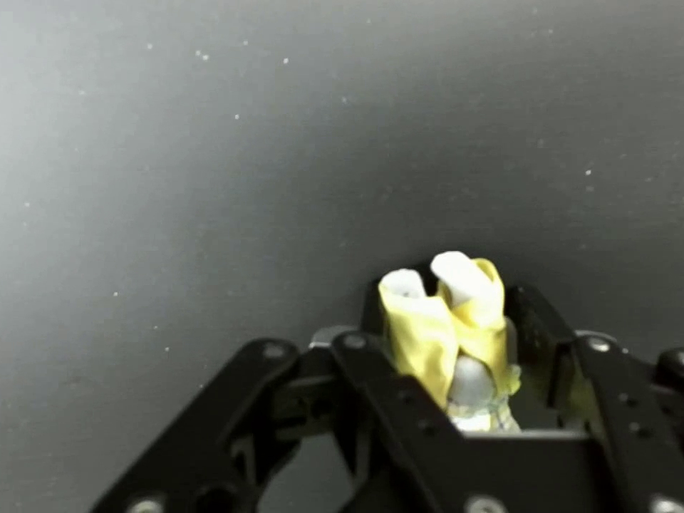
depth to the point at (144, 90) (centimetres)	14.8
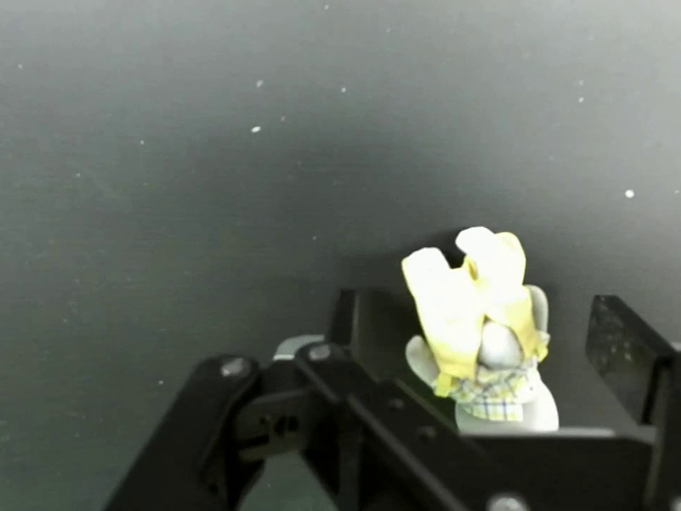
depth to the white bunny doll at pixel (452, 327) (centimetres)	15.5
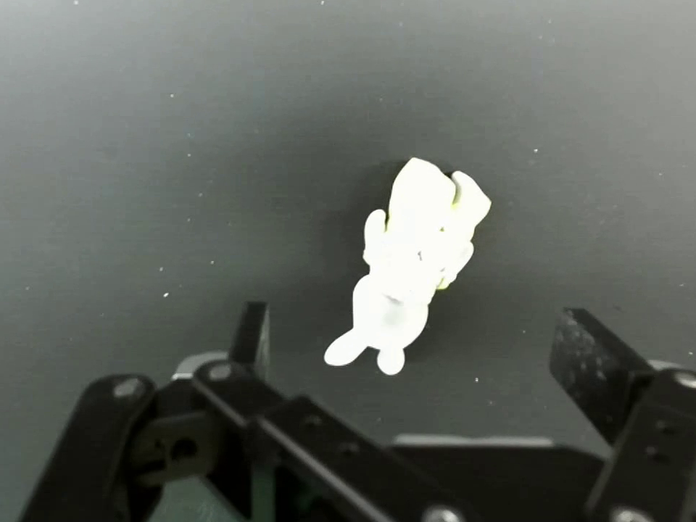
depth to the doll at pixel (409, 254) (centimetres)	22.4
